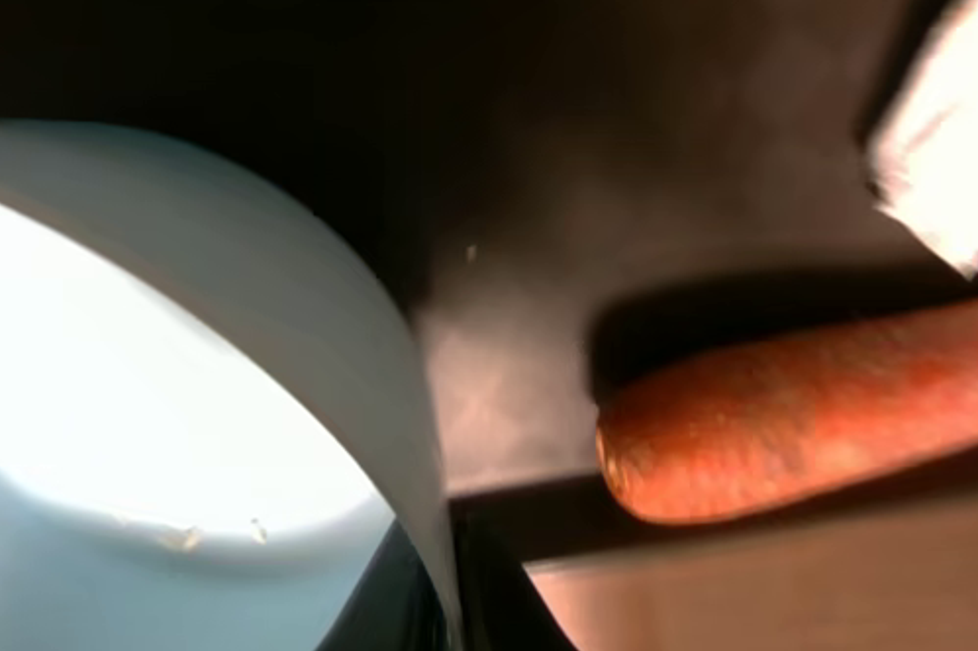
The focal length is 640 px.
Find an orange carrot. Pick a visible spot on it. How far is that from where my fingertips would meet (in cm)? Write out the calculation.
Where the fingertips would meet: at (437, 544), depth ~ 9.5 cm
Orange carrot: at (806, 412), depth ~ 12.0 cm
Forward = object depth - fingertip depth = 12.0 - 9.5 = 2.5 cm
Right of the fingertips ~ 7.0 cm
Down from the fingertips ~ -1.6 cm
Straight-line distance = sqrt(forward**2 + right**2 + down**2) = sqrt(2.5**2 + 7.0**2 + (-1.6)**2) = 7.6 cm
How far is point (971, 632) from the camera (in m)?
0.171
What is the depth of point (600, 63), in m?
0.107
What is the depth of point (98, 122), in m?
0.108
